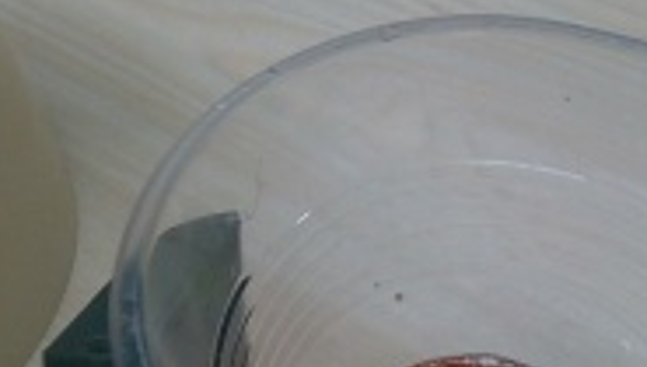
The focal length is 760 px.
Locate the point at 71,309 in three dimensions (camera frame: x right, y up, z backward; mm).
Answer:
(-62, -32, -198)

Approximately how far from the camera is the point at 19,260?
7.19 inches

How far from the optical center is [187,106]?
9.38 inches

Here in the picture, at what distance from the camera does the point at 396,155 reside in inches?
5.24

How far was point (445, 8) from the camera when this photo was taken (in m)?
0.255

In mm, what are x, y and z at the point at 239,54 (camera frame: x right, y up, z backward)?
(-26, 41, -251)

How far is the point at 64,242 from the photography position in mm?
203

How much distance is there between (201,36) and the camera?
0.846 ft

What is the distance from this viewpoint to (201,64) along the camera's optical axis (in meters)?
0.250

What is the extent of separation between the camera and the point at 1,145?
0.175 meters

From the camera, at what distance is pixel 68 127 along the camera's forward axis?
238mm
